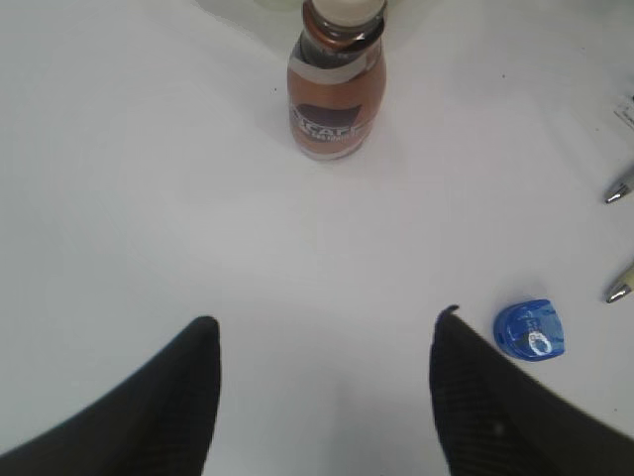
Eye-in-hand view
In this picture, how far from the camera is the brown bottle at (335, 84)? 24.5 cm
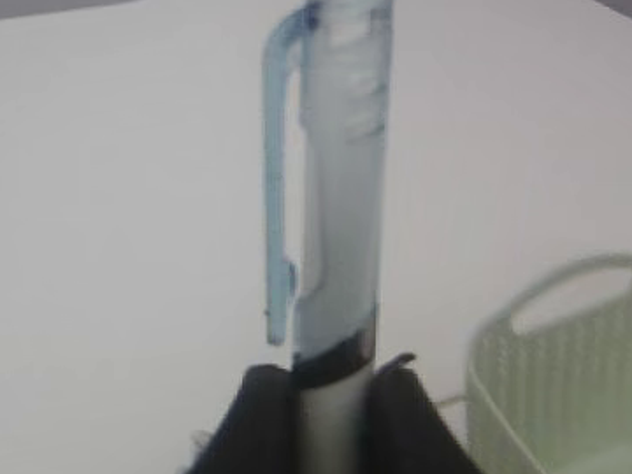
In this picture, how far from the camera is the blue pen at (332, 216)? 9.9 cm
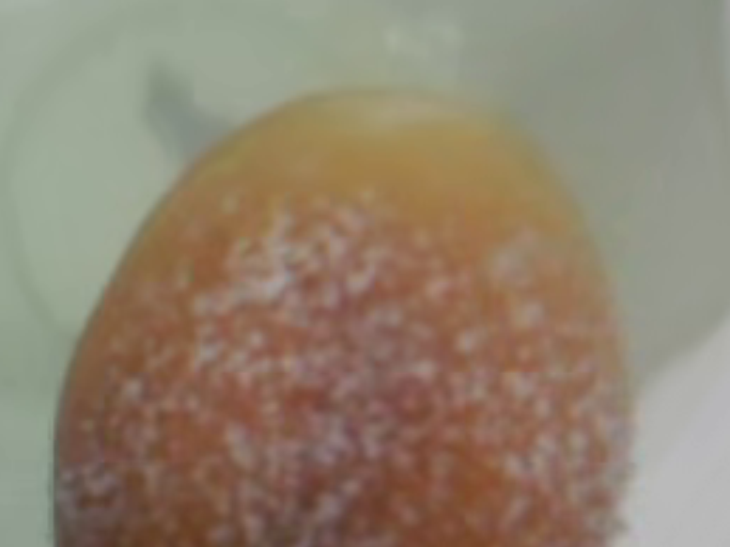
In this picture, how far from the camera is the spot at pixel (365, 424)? 9.1 cm
